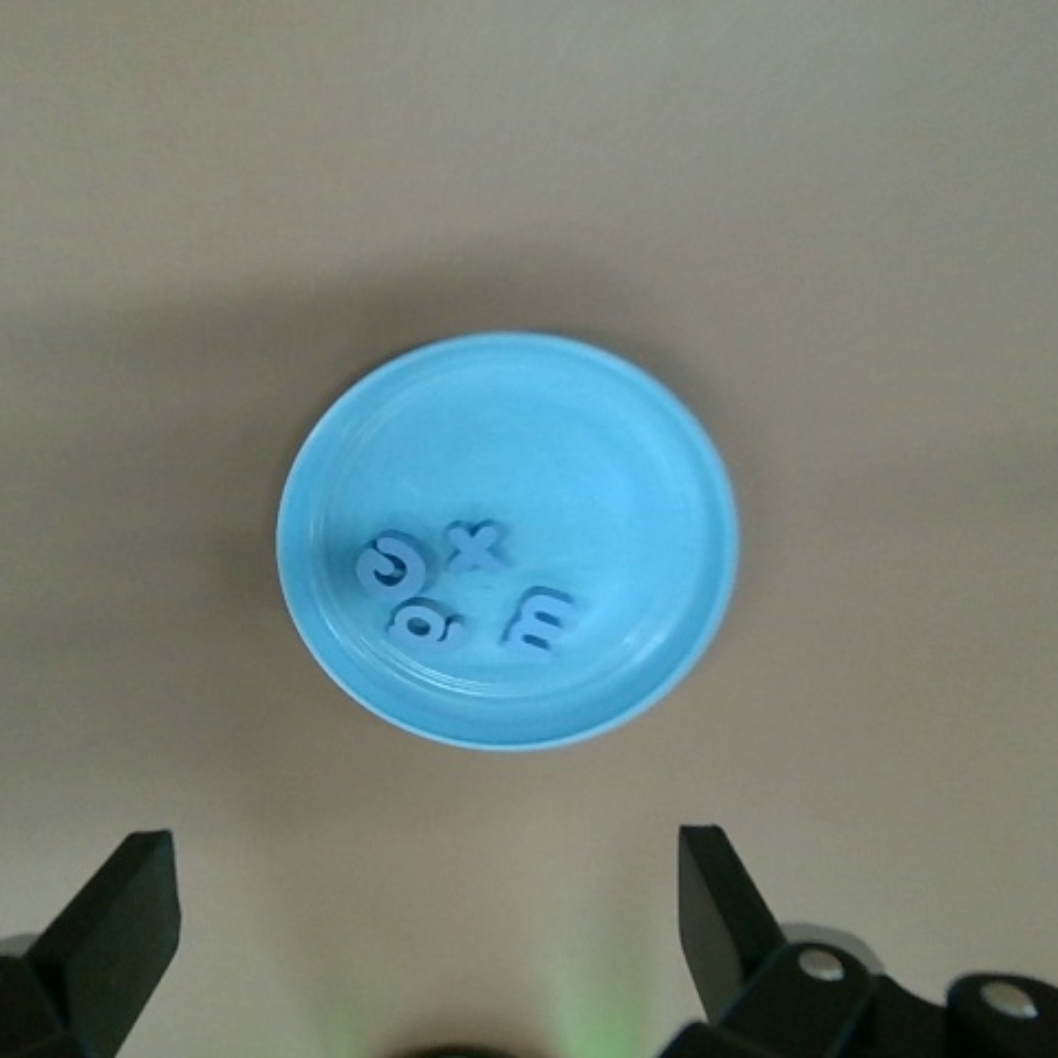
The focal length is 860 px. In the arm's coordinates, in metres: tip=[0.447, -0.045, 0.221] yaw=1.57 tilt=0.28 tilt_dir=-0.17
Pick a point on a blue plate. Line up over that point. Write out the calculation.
Blue plate: pixel (510, 523)
Where the gripper would land: (476, 472)
Offset right in the image: about 0.015 m
Offset up in the image: about -0.024 m
Image right, in the arm's axes = (cos(yaw), sin(yaw)) = (cos(1.57), sin(1.57)) = (0.001, 1.000)
Image up, in the arm's axes = (-sin(yaw), cos(yaw)) = (-1.000, 0.001)
Move = offset right * image right + offset up * image up = 0.015 * (0.001, 1.000) + (-0.024) * (-1.000, 0.001) = (0.024, 0.015) m
Goal = tip + move = (0.447, -0.045) + (0.024, 0.015) = (0.471, -0.030) m
Length of the move = sqrt(0.024^2 + 0.015^2) = 0.028 m
Lined up to begin with (within 0.02 m)? 0.028 >= 0.02, so no
